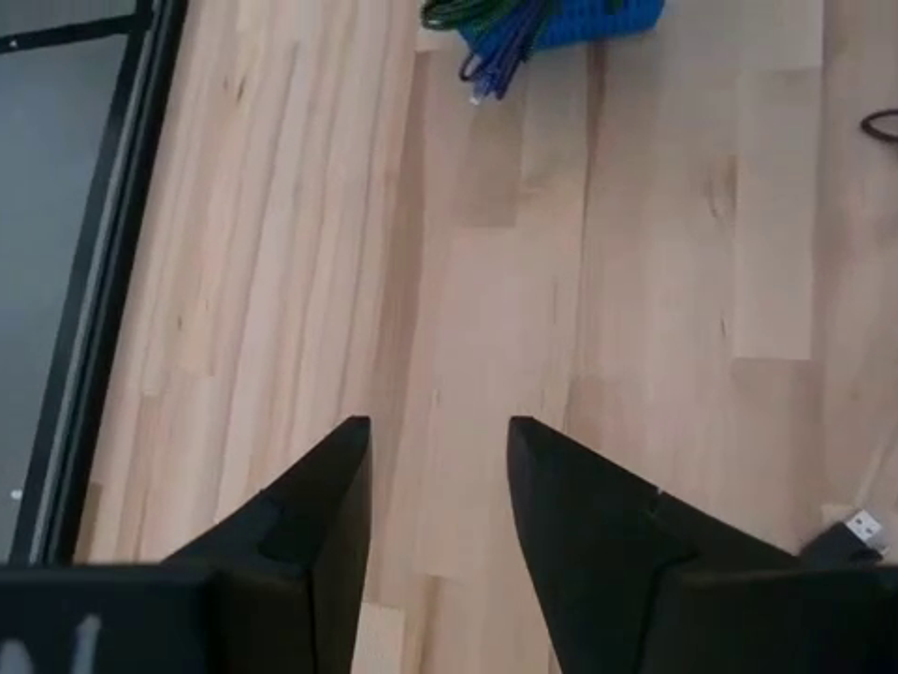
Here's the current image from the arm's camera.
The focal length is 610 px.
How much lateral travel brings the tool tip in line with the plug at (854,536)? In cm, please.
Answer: Right: 23.6 cm
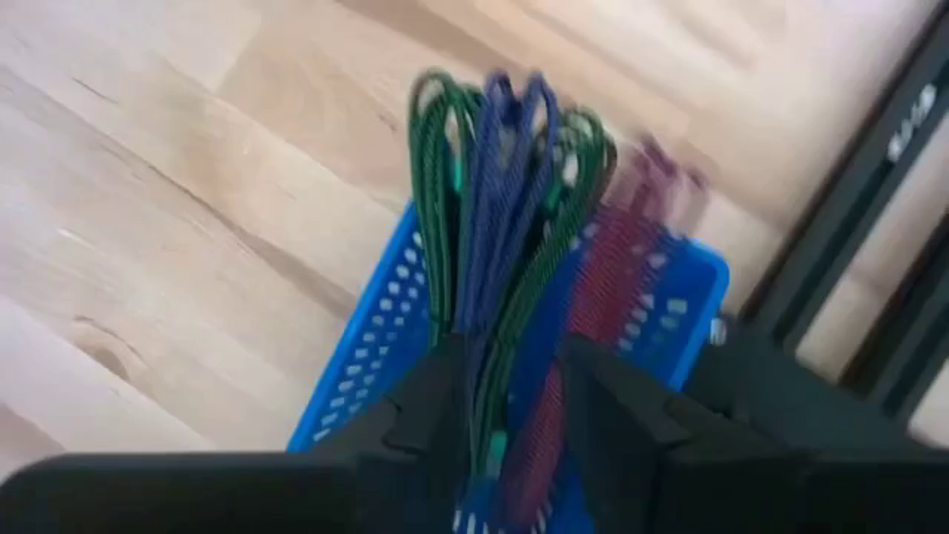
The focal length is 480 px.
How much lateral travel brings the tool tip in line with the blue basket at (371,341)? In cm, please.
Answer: Left: 4.8 cm
